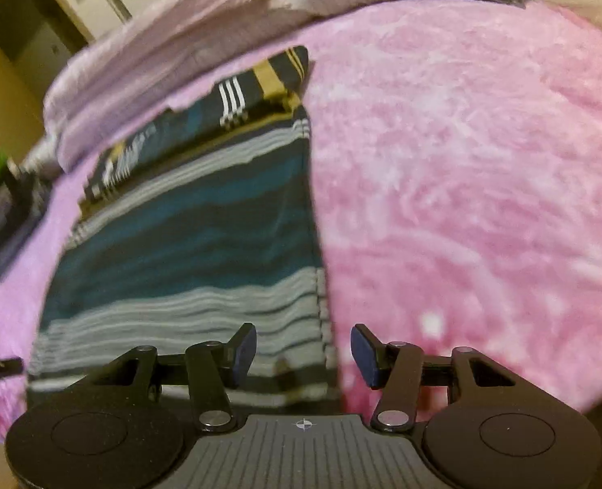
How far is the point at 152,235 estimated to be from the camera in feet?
1.04

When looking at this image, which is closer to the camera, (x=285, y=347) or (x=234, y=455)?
(x=234, y=455)

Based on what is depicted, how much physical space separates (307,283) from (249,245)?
6.8 cm

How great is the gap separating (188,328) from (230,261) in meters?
0.07

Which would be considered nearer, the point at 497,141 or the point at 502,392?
the point at 502,392

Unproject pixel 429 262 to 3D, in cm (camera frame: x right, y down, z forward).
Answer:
(8.4, 1.1, 18.6)

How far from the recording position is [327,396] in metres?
0.16

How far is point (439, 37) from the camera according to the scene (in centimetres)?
37.0

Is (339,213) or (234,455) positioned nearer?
(234,455)

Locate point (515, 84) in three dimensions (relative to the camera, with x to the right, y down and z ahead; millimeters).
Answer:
(249, -192, 253)

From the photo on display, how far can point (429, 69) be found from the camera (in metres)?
0.32

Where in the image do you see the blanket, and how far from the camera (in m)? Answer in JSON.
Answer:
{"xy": [466, 179], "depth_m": 0.211}

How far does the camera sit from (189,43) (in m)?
0.55

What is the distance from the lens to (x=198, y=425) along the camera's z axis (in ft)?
0.18

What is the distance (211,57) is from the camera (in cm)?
58.3

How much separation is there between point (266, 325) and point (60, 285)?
38.9cm

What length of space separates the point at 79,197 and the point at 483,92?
0.78 meters

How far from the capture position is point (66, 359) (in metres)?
0.26
